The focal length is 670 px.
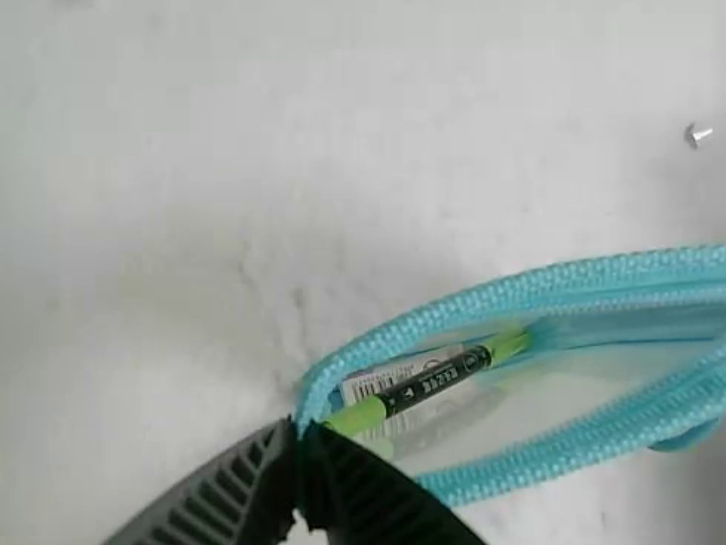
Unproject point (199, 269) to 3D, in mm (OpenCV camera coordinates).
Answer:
(-79, -1, 323)

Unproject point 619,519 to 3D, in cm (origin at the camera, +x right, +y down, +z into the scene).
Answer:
(10.8, 10.3, 28.4)

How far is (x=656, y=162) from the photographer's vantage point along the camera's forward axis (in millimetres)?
348

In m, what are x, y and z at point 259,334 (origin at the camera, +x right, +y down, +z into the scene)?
(-0.049, 0.030, 0.315)

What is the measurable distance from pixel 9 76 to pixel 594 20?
312 millimetres

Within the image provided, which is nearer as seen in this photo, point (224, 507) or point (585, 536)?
point (224, 507)

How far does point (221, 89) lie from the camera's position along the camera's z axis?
1.156 ft

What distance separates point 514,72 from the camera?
0.362m

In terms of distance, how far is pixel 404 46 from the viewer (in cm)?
36.4

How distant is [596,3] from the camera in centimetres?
37.4

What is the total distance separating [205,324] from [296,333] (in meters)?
0.043

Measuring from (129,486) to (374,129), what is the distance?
0.209 metres

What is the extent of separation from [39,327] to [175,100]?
0.440 feet

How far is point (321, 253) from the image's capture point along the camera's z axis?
1.076 feet

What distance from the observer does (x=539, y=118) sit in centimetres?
35.4

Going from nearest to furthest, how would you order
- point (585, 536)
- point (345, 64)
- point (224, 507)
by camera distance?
point (224, 507)
point (585, 536)
point (345, 64)

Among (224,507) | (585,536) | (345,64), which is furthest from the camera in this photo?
(345,64)

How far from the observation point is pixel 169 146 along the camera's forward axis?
341 millimetres

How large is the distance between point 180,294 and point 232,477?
0.221 metres

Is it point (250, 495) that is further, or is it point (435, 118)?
point (435, 118)

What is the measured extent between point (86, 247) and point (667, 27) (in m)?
0.323

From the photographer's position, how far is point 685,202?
0.343 meters
